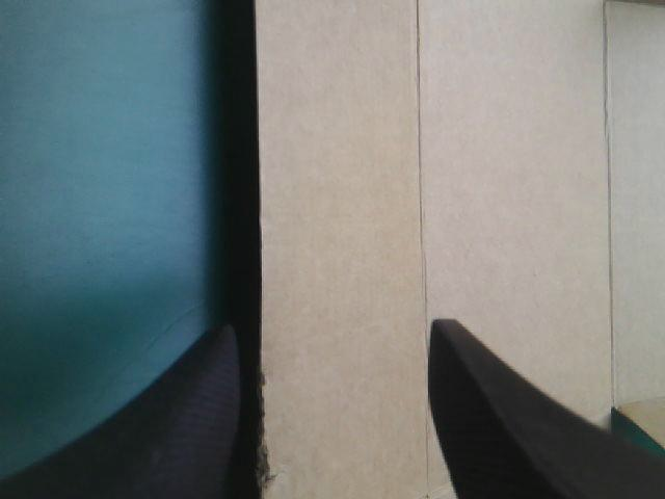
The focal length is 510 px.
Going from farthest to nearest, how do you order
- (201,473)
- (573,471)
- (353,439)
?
1. (353,439)
2. (201,473)
3. (573,471)

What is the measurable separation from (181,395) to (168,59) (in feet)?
0.394

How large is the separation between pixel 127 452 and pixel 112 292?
9.5 cm

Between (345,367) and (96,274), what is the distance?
9.4 centimetres

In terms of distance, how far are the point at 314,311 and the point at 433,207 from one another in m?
0.080

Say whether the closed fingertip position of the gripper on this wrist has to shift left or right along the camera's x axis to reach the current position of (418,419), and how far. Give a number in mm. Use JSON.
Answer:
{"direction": "right", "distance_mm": 36}

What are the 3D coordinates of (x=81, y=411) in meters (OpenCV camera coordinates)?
(-0.072, 0.054, 0.151)

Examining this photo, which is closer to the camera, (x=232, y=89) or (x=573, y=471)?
(x=573, y=471)

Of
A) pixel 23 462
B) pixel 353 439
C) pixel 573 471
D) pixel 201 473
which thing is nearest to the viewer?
pixel 573 471

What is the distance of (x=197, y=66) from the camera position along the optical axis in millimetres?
175

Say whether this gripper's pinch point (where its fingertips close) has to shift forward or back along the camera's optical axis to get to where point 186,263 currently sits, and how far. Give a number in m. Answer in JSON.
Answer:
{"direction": "forward", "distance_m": 0.050}

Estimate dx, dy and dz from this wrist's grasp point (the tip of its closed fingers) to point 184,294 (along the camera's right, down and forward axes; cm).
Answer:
(-4.9, -0.8, 4.9)

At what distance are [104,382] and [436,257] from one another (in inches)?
5.64

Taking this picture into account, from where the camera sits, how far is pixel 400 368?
0.696ft

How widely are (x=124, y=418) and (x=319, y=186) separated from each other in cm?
12.1

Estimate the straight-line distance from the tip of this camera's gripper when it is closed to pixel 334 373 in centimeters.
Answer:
7.4

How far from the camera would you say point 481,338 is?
0.252m

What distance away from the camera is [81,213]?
15.3 cm

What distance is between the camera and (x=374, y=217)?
20.6cm

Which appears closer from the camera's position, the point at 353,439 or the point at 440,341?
the point at 440,341

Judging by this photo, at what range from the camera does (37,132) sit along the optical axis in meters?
0.147

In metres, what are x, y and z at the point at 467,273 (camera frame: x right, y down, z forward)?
(0.066, 0.024, 0.246)

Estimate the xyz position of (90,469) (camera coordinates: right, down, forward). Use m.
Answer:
(-0.030, 0.031, 0.066)

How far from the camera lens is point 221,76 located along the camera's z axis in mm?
180

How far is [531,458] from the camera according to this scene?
6.6cm

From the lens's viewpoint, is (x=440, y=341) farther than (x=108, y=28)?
No

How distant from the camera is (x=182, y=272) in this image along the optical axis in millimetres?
169
